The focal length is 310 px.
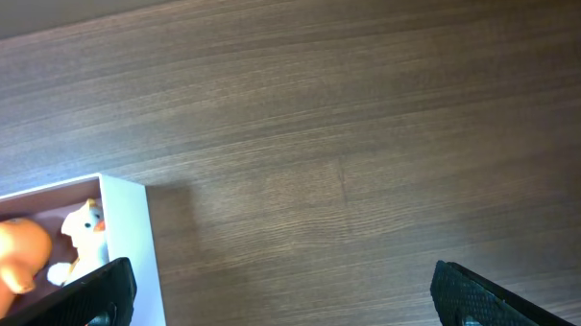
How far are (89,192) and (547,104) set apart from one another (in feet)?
1.902

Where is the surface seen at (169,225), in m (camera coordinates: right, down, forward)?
(-0.150, 0.078, 0.386)

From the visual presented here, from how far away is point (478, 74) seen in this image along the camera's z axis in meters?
0.415

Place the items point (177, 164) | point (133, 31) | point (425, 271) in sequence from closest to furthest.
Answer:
point (425, 271) → point (177, 164) → point (133, 31)

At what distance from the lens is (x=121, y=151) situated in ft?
1.342

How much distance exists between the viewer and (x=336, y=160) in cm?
39.6

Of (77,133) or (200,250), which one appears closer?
(200,250)

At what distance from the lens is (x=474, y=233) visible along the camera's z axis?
371 millimetres

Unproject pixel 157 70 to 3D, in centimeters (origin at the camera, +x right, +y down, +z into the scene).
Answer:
(-18.6, -12.9, 43.2)

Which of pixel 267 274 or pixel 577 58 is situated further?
pixel 577 58

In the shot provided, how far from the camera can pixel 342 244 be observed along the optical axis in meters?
0.374

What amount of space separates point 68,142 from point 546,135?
0.626m

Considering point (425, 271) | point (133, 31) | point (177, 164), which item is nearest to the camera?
point (425, 271)

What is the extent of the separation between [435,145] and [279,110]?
205 millimetres

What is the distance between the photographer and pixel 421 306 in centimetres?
35.6

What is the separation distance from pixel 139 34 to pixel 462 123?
463mm

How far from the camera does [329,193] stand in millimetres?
387

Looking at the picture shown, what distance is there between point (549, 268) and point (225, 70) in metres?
0.471

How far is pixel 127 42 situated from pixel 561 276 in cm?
63.4

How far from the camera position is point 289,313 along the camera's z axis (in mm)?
360

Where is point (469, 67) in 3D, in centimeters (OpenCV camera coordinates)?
(24.2, -12.9, 41.7)

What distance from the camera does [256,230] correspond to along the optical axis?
1.249 ft

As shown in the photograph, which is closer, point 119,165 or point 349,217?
point 349,217
